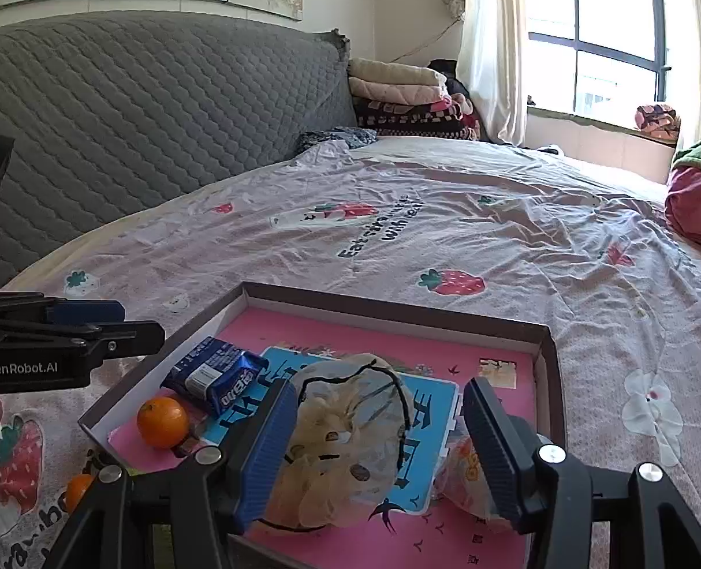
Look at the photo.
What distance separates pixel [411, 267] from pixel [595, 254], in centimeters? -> 28.4 centimeters
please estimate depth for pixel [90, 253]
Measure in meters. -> 0.511 meters
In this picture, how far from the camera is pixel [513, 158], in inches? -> 45.7 inches
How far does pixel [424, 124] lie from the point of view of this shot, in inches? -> 67.1 inches
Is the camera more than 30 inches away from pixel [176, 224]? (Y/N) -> N
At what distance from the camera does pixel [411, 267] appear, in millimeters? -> 426 millimeters
